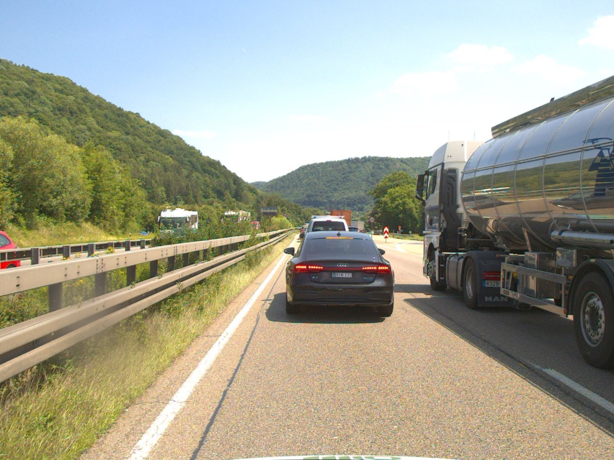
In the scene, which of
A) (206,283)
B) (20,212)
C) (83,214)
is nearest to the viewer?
(206,283)

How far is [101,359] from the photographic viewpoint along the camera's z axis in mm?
6204

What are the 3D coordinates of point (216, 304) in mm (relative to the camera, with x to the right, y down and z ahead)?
(-1589, 1263, 10965)

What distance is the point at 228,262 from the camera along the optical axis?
1666 cm

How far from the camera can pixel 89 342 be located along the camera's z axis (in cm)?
603

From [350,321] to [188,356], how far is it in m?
3.50

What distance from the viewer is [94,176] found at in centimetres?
7785

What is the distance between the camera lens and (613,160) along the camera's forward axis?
6.91 m

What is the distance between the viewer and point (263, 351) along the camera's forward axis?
7744mm

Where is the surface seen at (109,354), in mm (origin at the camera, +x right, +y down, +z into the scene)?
(-2039, 1226, 6440)

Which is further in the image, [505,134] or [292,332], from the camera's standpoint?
[505,134]

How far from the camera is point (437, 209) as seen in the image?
1515 centimetres

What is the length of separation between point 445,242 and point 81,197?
6170 cm

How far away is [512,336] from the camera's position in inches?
348

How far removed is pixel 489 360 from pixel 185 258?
736cm

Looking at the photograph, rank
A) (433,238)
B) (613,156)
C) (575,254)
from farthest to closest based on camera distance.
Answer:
(433,238) > (575,254) > (613,156)

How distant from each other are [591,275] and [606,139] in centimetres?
152

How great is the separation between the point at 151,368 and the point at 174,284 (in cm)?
391

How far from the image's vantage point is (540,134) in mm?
9607

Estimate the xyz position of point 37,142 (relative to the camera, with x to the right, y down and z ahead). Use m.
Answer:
(-24.61, -7.69, 57.12)

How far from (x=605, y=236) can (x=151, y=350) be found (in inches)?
210

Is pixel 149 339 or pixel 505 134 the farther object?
pixel 505 134

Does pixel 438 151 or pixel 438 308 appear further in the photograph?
pixel 438 151
